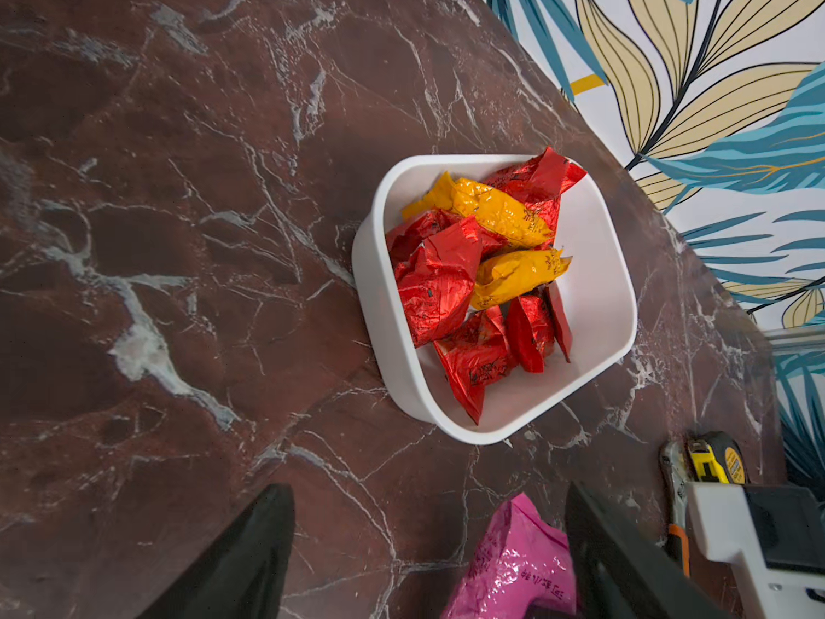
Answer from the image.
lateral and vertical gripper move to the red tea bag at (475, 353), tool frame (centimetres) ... right 3.2, down 6.0
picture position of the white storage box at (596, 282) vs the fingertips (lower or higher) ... higher
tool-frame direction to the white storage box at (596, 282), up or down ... down
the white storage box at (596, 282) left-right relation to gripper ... right
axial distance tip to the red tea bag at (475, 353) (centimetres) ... 14.1
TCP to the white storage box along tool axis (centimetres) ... 24.1
